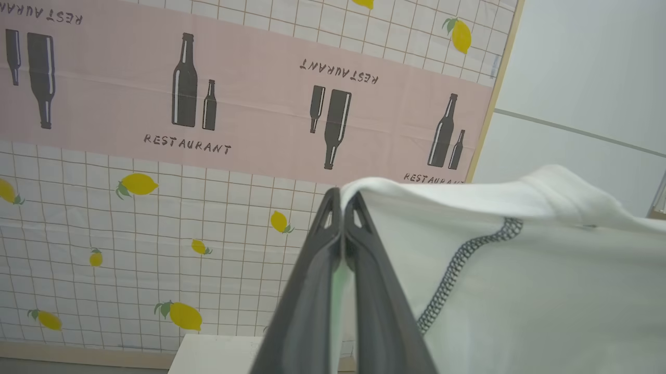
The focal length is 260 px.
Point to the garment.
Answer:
(521, 291)

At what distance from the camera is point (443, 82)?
1.958 feet

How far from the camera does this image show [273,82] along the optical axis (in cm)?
52.8

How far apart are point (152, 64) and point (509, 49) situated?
2.639ft

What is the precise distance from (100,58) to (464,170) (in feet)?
2.774

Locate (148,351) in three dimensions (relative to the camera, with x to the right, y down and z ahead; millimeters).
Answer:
(-497, 476, 653)

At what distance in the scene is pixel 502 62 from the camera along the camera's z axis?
0.611m

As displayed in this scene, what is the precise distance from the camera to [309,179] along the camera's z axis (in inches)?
23.63

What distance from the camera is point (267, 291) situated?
660 millimetres

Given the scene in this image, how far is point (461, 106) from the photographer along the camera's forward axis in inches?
24.46

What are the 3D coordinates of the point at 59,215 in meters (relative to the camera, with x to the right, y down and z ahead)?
(-0.596, 0.084, 0.521)

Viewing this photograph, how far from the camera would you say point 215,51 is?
0.492 metres

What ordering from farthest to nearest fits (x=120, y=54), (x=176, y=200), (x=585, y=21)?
(x=585, y=21) > (x=176, y=200) > (x=120, y=54)

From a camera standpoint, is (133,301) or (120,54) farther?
(133,301)

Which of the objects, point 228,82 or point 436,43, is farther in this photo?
point 436,43

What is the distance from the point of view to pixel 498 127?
724 millimetres

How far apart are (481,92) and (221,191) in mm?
671

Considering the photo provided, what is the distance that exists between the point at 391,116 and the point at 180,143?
18.50 inches
